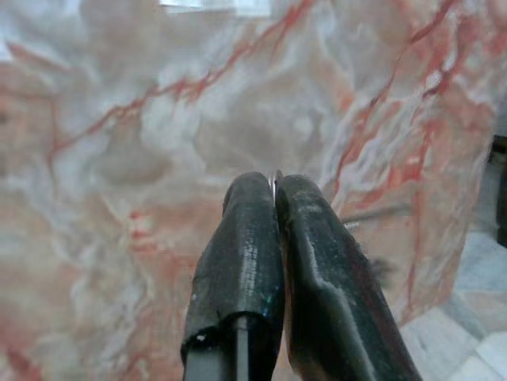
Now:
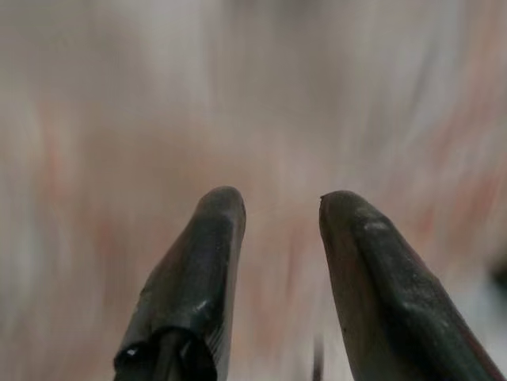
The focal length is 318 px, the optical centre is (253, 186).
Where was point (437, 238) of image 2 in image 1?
[389, 183]
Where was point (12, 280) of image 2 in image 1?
[122, 277]
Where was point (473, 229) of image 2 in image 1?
[414, 169]
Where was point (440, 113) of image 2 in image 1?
[324, 103]
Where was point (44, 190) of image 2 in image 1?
[128, 214]
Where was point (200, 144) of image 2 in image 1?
[195, 164]
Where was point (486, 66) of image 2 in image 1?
[332, 71]
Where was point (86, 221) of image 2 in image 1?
[151, 227]
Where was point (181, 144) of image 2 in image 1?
[185, 167]
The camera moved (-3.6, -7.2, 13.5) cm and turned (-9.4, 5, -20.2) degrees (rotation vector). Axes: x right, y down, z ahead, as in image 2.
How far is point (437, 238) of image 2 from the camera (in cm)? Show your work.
In image 1: (389, 183)
Lens distortion: small
Corrected for the turn = (389, 183) rotated by (9.4, -5, 20.2) degrees = (360, 174)
Shift in x = 360 - 437 = -77 px
Pixels from centre = 360 - 253 = 107 px
Depth = (focal length * move right - pixels from centre * move ahead) / shift = (318 * (-3.6) - 107 * 13.5) / (-77) = (-1144.8 - 1444.5) / (-77) = -2589.3 / (-77) = 33.6 cm
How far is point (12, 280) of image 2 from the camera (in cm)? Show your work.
In image 1: (122, 277)
Lens distortion: small
Corrected for the turn = (122, 277) rotated by (9.4, -5, 20.2) degrees = (77, 170)
Shift in y = 170 - 280 = -110 px
Pixels from centre = 170 - 186 = -16 px
Depth = (focal length * move down - pixels from centre * move ahead) / shift = (318 * (-7.2) - (-16) * 13.5) / (-110) = (-2289.6 - (-216)) / (-110) = -2073.6 / (-110) = 18.9 cm
